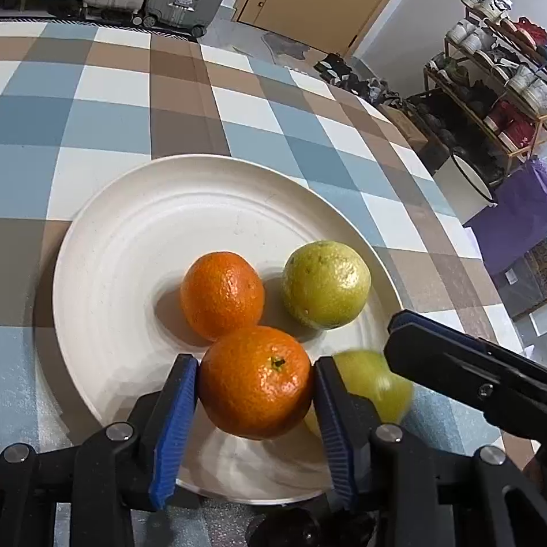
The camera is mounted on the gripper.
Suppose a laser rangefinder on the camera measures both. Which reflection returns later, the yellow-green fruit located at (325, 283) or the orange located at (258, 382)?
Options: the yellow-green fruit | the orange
the yellow-green fruit
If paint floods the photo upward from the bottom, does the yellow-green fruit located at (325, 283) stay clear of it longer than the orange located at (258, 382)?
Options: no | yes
yes
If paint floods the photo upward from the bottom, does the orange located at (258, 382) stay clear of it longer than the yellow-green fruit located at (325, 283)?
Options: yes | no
no
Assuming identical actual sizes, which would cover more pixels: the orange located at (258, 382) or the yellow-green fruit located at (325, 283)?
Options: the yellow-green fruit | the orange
the orange
